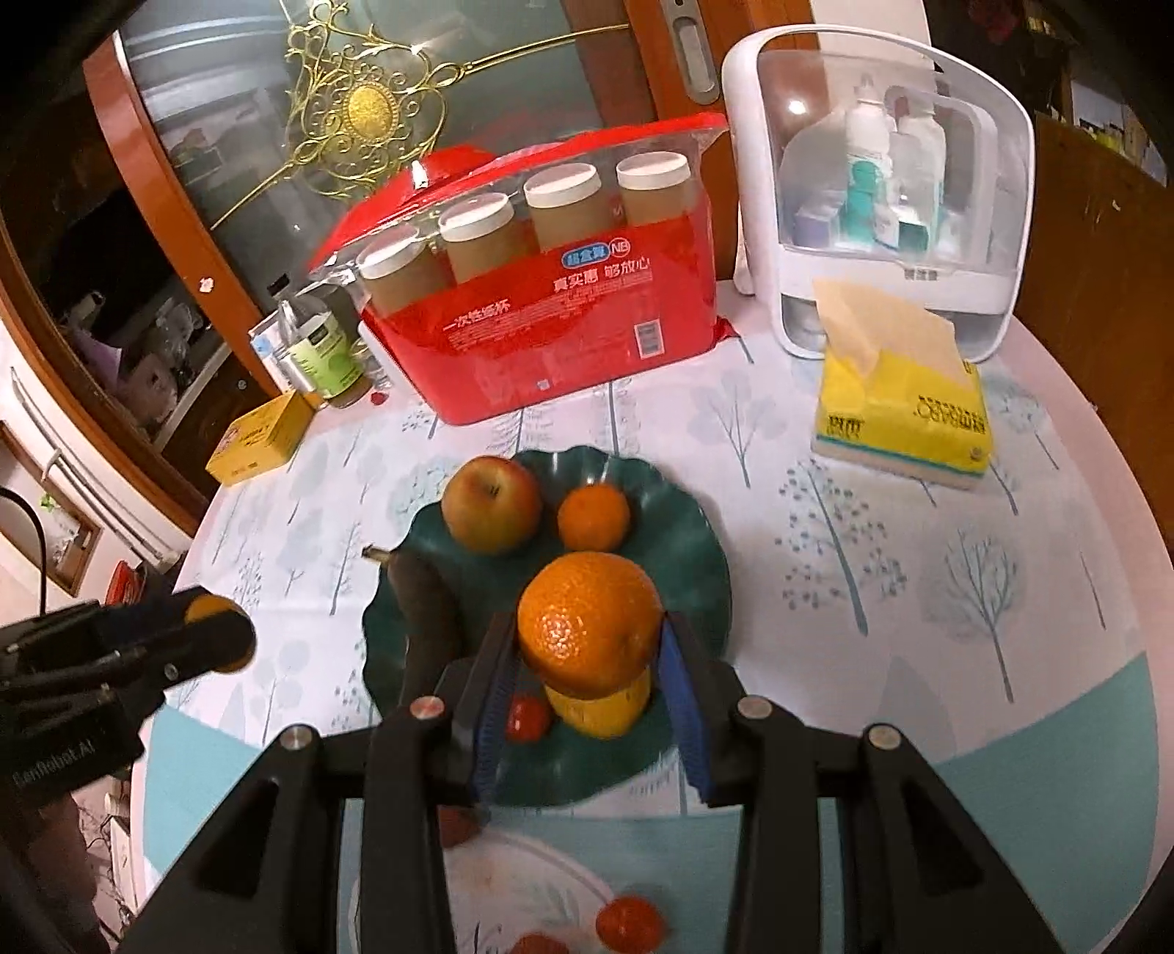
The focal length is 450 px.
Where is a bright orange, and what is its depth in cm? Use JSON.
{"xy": [591, 624], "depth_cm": 10.2}
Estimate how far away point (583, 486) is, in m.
0.285
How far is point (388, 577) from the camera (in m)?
0.291
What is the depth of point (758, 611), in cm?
24.6
